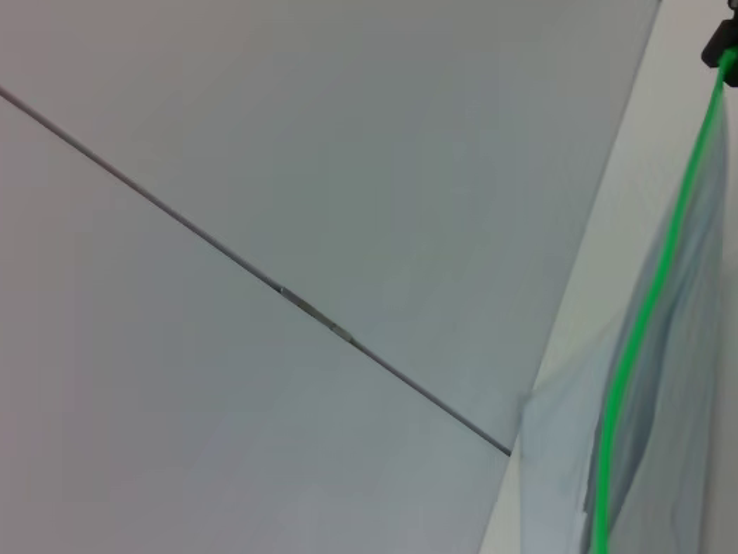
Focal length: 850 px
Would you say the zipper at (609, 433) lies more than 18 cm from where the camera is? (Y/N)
Y.
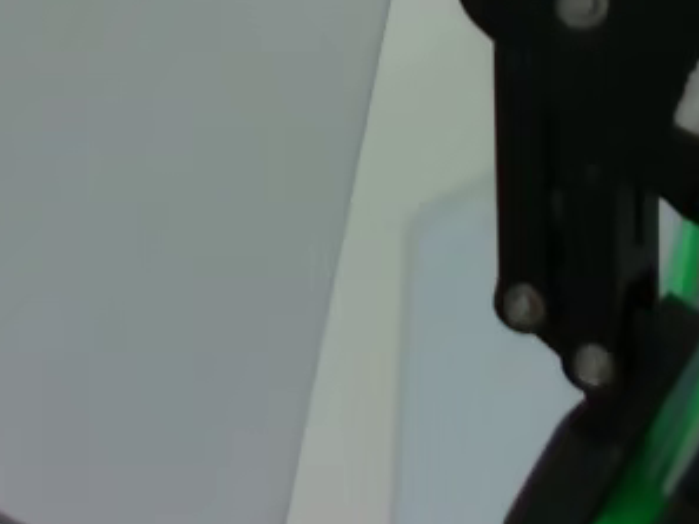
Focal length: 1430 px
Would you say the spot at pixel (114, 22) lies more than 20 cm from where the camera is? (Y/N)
Y.
